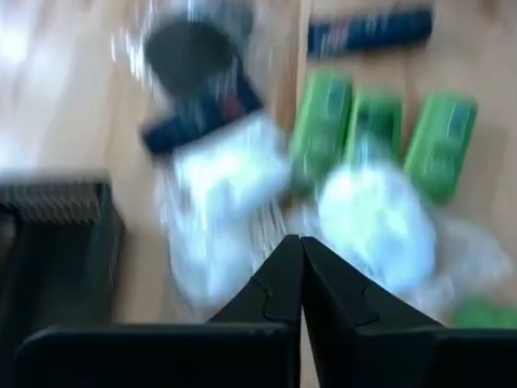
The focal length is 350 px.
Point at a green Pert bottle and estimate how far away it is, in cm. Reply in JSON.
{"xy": [434, 157], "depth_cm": 23.9}
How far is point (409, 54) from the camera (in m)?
0.305
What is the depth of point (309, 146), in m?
0.248
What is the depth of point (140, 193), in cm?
27.3
